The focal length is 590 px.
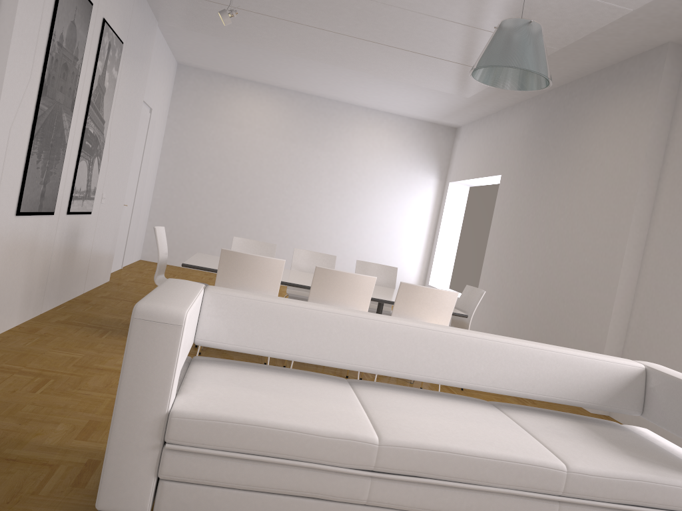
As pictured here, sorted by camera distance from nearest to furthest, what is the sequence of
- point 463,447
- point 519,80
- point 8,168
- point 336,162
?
1. point 463,447
2. point 519,80
3. point 8,168
4. point 336,162

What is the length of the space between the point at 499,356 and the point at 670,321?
2.91m

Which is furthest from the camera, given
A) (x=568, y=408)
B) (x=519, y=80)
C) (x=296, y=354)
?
(x=568, y=408)

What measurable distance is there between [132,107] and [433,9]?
3710 millimetres

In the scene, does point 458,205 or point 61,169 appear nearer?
point 61,169

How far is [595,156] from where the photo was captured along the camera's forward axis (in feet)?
20.5

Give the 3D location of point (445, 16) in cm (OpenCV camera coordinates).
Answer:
(96, -207, 541)

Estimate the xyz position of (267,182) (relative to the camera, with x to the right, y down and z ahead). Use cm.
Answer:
(-133, -109, 1065)

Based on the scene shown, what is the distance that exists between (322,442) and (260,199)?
8788 mm

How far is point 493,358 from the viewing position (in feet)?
9.40

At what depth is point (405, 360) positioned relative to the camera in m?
2.78

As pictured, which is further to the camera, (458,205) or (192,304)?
(458,205)

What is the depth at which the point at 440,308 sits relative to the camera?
457 cm

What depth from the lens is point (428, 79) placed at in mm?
7565

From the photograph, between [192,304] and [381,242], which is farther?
[381,242]

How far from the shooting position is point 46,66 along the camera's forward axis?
4162mm

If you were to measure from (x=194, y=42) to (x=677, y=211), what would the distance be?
22.2 ft

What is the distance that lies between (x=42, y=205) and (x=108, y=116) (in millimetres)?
1654

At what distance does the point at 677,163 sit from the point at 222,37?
538 centimetres

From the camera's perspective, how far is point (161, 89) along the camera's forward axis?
9335 millimetres

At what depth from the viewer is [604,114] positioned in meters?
6.24

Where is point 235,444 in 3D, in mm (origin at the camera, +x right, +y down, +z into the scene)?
(-368, 702, 2060)

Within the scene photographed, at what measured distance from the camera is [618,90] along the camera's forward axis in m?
6.07
